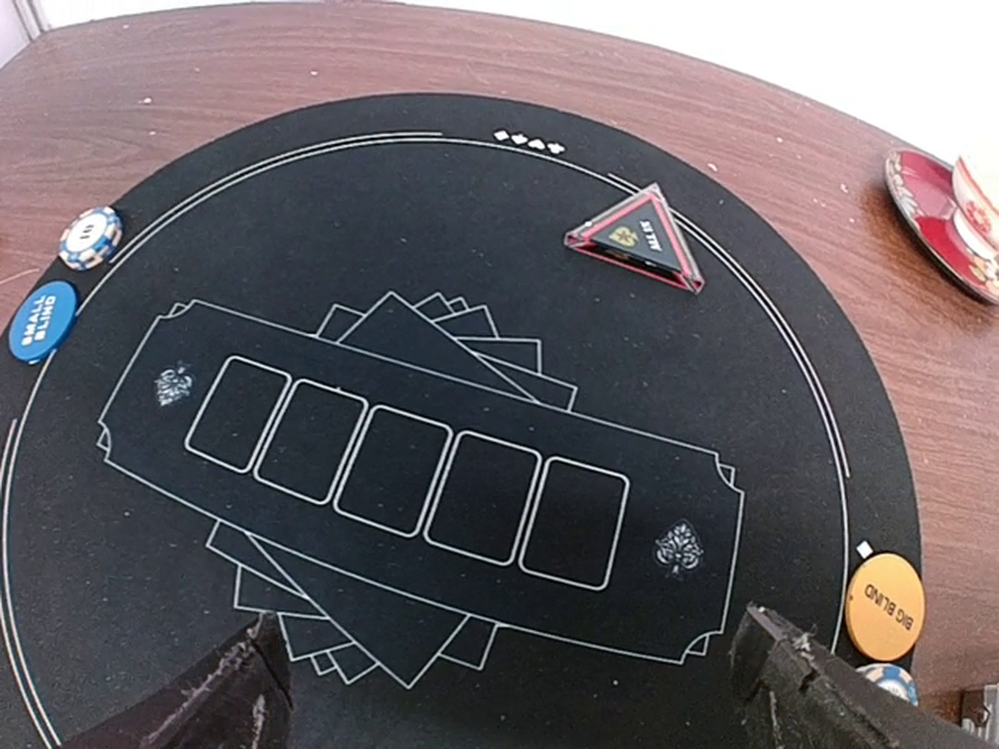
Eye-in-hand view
### how far do I still have to push forward to be even with the orange disc at 885,599
Use metres. Round it. Number only.
0.06

### So is the orange disc at 885,599 left of the fingers, or right of them?
right

